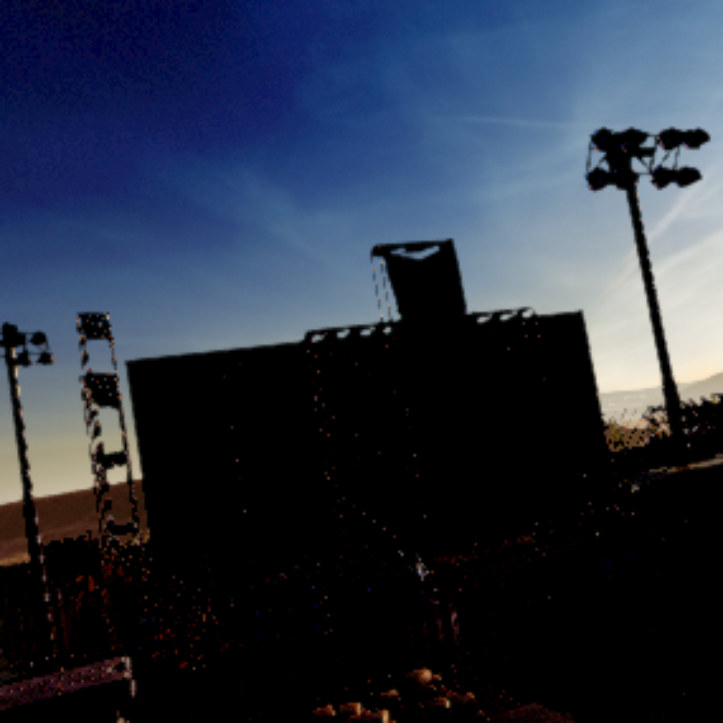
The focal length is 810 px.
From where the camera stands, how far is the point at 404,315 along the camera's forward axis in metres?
40.7

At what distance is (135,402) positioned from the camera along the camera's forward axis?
3933cm

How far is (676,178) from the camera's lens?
16885 millimetres

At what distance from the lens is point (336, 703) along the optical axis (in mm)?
26581
